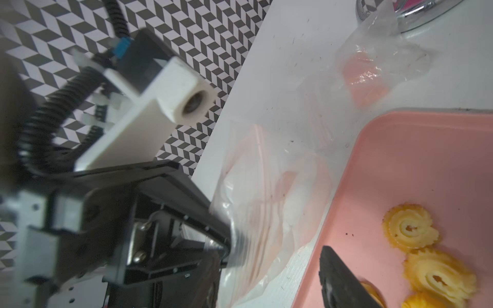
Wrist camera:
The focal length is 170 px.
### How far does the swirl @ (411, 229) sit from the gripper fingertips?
5.7 inches.

